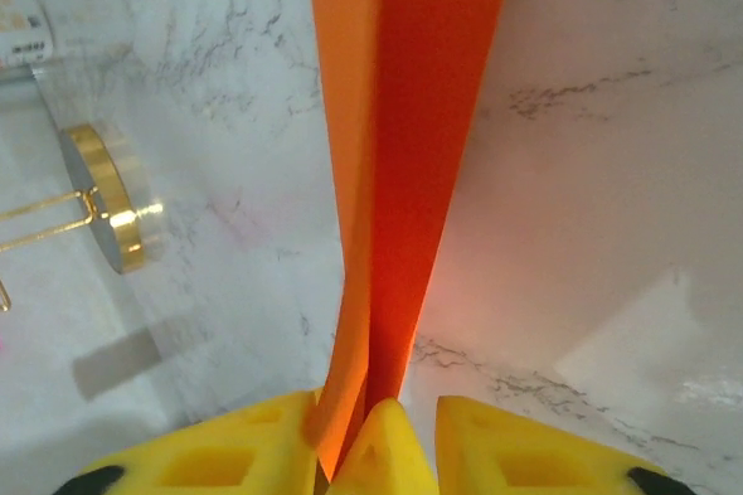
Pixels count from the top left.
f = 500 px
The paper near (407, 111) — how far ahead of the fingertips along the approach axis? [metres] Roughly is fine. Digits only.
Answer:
0.05
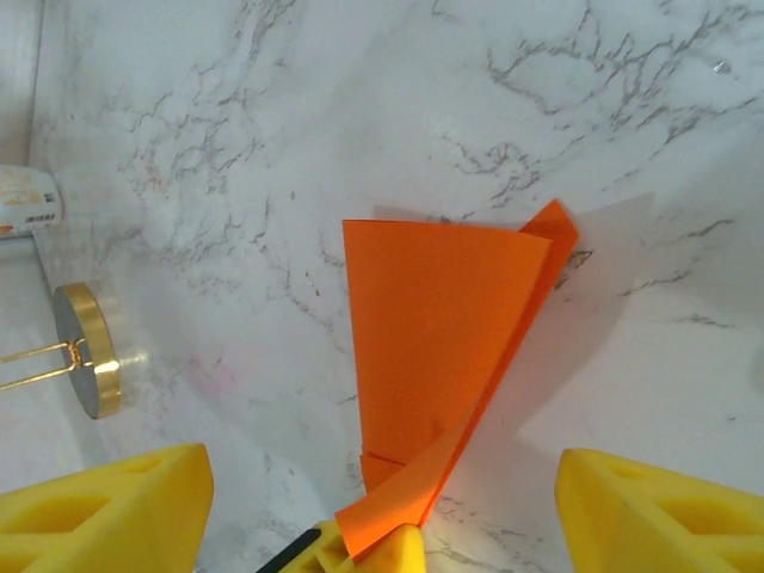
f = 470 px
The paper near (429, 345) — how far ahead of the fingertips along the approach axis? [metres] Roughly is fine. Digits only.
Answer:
0.07
